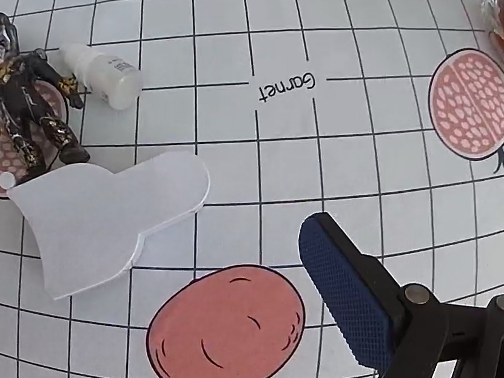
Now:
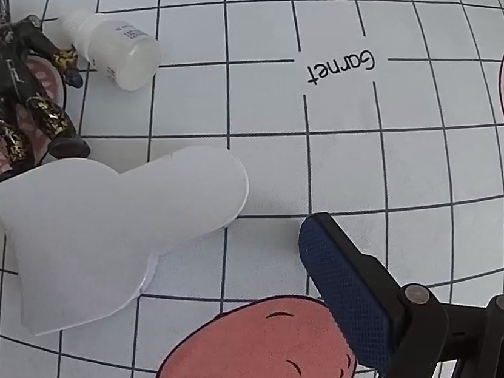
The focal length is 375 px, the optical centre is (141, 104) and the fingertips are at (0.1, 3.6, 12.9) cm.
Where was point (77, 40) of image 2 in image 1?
[77, 70]
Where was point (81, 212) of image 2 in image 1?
[86, 203]
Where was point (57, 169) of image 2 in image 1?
[66, 172]
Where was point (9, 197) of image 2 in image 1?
[28, 196]
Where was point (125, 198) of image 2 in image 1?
[119, 193]
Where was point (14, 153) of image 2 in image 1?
[30, 161]
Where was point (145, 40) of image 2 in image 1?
[131, 71]
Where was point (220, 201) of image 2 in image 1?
[190, 194]
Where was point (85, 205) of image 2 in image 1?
[89, 199]
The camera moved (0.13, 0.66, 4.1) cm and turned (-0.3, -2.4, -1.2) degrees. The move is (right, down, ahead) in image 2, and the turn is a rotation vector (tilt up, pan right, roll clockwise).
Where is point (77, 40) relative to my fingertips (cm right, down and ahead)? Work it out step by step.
Match in image 1: (77, 70)
Lens distortion: small
Without the rotation = (77, 70) rotated by (0.3, 2.4, 1.2) degrees = (94, 67)
Disparity in y = 67 − 40 = 27 px
Pixels from centre = 67 − 104 = -37 px
Depth = (focal length × move down − pixels from centre × move ahead) / disparity = (375 × 0.66 − (-37) × 4.1) / 27 = (247.5 − (-151.7)) / 27 = 399.2 / 27 = 14.8 cm
Right of the camera = (x − centre x) × depth / focal length = (77 − 141) × 14.8 / 375 = -2.5 cm
Down from the camera = (y − centre y) × depth / focal length = (40 − 104) × 14.8 / 375 = -2.5 cm
From the fingertips = (right, down, depth) − fingertips = (-2.5, -2.5, 14.8) − (0.1, 3.6, 12.9) = (-2.6, -6.1, 1.9) cm
Between the fingers? no
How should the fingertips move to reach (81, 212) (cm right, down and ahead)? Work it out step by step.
Match in image 1: (86, 203)
Lens distortion: small
Without the rotation = (86, 203) rotated by (0.3, 2.4, 1.2) degrees = (100, 199)
Disparity in x = 100 − 81 = 19 px
Pixels from centre = 100 − 141 = -41 px
Depth = (focal length × move right − pixels from centre × move ahead) / disparity = (375 × 0.13 − (-41) × 4.1) / 19 = (48.75 − (-168.1)) / 19 = 216.85 / 19 = 11.4 cm
Right of the camera = (x − centre x) × depth / focal length = (81 − 141) × 11.4 / 375 = -1.8 cm
Down from the camera = (y − centre y) × depth / focal length = (212 − 104) × 11.4 / 375 = 3.3 cm
From the fingertips = (right, down, depth) − fingertips = (-1.8, 3.3, 11.4) − (0.1, 3.6, 12.9) = (-1.9, -0.3, -1.5) cm
Between the fingers? maybe
